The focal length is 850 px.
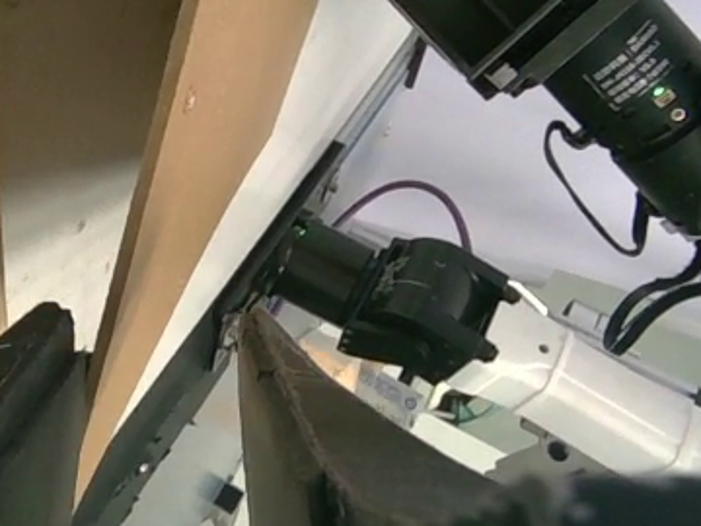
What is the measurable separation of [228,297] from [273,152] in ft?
0.366

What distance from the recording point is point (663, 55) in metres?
0.356

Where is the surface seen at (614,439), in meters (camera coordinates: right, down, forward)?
(0.160, 0.109, 0.572)

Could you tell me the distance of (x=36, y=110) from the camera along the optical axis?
0.210m

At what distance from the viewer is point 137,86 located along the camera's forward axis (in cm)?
26.4

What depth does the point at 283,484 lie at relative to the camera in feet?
0.267

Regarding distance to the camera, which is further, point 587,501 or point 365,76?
point 365,76

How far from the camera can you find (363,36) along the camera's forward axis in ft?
1.827

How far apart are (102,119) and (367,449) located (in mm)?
192

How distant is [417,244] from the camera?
0.579 metres

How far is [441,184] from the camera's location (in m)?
0.918

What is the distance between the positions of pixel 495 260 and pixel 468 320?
16.19 inches

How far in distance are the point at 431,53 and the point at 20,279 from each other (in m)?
0.633

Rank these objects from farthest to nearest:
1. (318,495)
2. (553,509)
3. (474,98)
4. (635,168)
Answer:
1. (474,98)
2. (635,168)
3. (318,495)
4. (553,509)

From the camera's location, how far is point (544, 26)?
33.7 centimetres

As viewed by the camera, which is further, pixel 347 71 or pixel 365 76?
pixel 365 76

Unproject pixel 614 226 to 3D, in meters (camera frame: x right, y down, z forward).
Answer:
(0.249, -0.036, 0.879)

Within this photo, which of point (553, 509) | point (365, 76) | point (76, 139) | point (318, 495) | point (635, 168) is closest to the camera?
point (553, 509)

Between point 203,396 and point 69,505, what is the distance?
463 millimetres

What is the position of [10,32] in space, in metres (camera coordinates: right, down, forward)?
(-0.079, -0.054, 0.184)

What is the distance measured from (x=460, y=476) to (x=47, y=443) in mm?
58

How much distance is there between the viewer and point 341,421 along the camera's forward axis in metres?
0.093

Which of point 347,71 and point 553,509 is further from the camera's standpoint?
point 347,71
